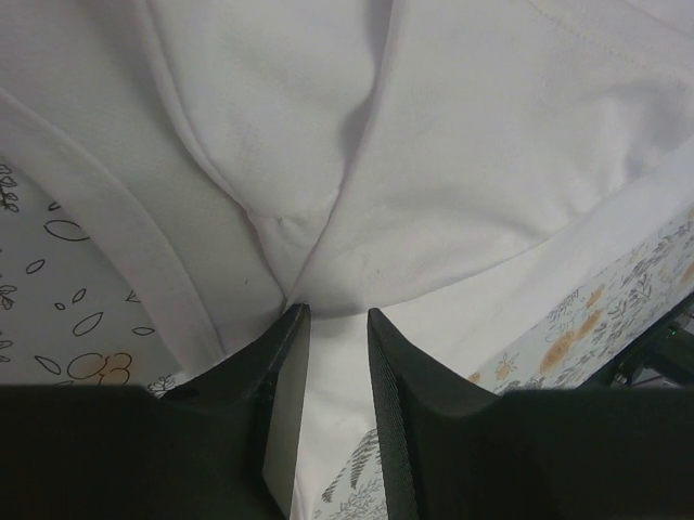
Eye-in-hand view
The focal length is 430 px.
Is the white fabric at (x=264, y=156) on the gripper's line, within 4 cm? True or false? false
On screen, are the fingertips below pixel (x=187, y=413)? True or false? False.
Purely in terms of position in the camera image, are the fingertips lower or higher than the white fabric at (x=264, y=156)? The fingertips are lower in the camera image.
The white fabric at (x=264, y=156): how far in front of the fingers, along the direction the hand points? The gripper's remaining advance to be level with the white fabric at (x=264, y=156) is 1.1 cm.
